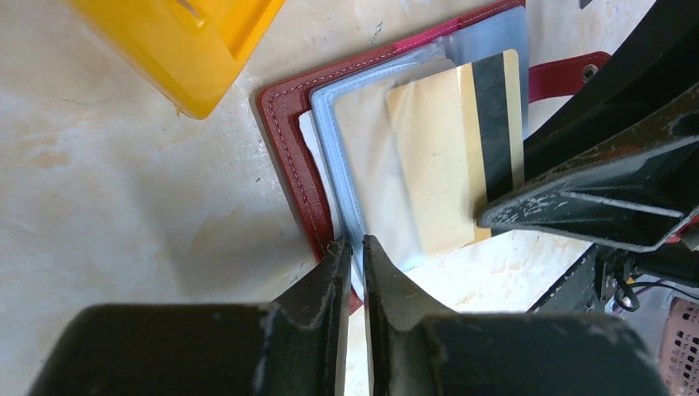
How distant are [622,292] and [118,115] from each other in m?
0.516

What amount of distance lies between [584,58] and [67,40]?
0.204 metres

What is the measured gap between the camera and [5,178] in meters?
0.085

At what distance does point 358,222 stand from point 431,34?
0.086 m

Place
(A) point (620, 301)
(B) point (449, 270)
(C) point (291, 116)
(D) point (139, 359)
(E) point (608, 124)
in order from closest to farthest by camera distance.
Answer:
(D) point (139, 359) → (C) point (291, 116) → (E) point (608, 124) → (B) point (449, 270) → (A) point (620, 301)

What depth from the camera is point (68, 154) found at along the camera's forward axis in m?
0.091

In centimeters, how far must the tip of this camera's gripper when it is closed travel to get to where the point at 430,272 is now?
6.9

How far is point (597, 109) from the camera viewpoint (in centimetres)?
14.6

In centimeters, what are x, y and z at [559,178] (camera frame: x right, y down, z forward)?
(8.2, -0.8, 14.3)

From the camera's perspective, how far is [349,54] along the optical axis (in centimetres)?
13.6

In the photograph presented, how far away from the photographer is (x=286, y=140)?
126 mm

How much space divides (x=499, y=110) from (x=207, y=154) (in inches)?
4.43

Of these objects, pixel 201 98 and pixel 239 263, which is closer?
pixel 201 98

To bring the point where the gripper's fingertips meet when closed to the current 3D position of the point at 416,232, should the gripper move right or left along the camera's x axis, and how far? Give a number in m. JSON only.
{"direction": "right", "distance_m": 0.027}

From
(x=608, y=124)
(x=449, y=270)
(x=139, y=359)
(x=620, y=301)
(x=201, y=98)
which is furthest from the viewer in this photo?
(x=620, y=301)

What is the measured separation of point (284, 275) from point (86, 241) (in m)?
0.066

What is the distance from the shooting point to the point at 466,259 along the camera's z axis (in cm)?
21.9

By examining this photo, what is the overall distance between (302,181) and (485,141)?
78 millimetres

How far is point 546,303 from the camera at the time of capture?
1.022 ft

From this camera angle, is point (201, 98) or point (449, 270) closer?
point (201, 98)

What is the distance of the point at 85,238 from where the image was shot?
9.8 centimetres

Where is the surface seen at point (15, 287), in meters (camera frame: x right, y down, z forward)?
(-0.088, 0.023, 0.091)

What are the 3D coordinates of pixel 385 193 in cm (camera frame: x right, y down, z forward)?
(1.2, -0.2, 14.6)

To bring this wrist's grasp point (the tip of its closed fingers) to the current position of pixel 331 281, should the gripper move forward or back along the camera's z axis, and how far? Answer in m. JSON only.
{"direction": "back", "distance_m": 0.053}

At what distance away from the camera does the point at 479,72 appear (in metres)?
0.136

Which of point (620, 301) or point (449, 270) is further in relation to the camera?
point (620, 301)

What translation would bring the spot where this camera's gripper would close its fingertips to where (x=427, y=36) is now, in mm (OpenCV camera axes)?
(31, -88, 2)
